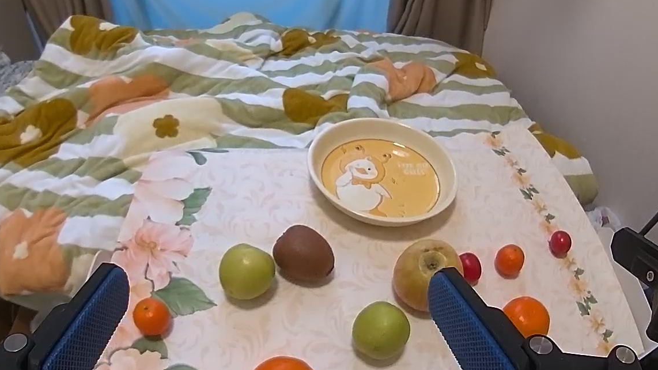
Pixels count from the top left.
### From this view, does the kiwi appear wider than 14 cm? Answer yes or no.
No.

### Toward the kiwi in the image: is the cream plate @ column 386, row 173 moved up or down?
down

